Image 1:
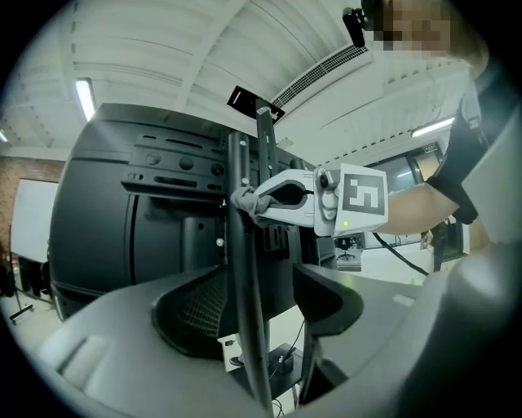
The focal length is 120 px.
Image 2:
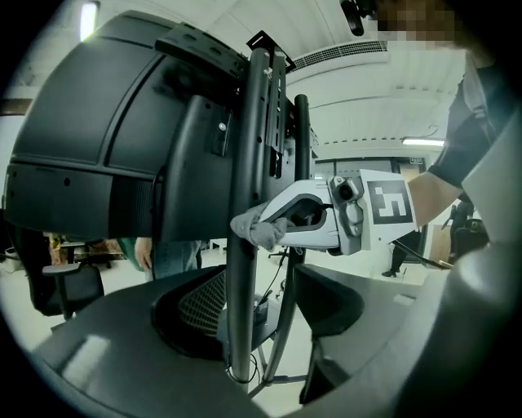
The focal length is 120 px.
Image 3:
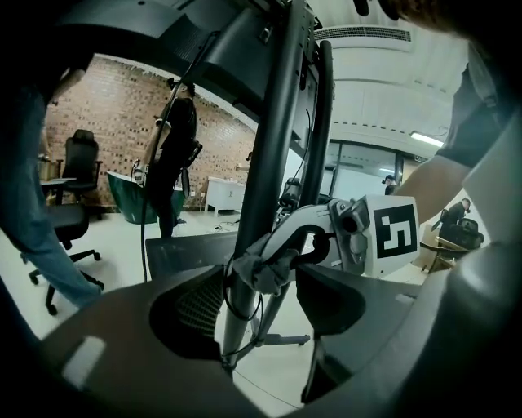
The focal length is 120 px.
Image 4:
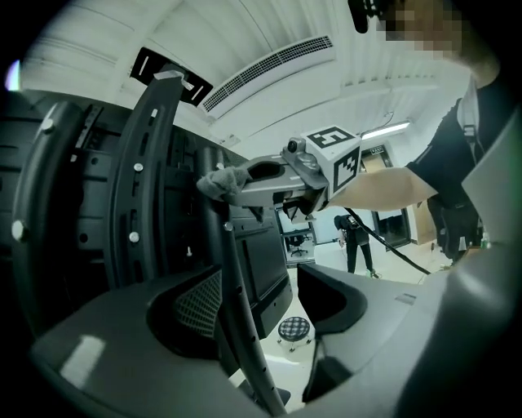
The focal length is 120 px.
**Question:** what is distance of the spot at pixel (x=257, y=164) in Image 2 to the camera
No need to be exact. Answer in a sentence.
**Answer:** The distance from the camera to the spot at pixel (x=257, y=164) in Image 2 is 18 centimetres.

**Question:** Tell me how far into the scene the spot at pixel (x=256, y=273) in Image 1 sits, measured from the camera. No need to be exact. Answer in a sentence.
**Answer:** Seen from the camera, the spot at pixel (x=256, y=273) in Image 1 lies at a depth of 20 centimetres.

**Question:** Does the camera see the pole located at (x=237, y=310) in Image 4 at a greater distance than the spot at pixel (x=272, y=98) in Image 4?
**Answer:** Nope

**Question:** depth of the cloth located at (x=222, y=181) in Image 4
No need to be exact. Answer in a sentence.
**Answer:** Along the camera's viewing axis, the cloth located at (x=222, y=181) in Image 4 is 12 centimetres out.

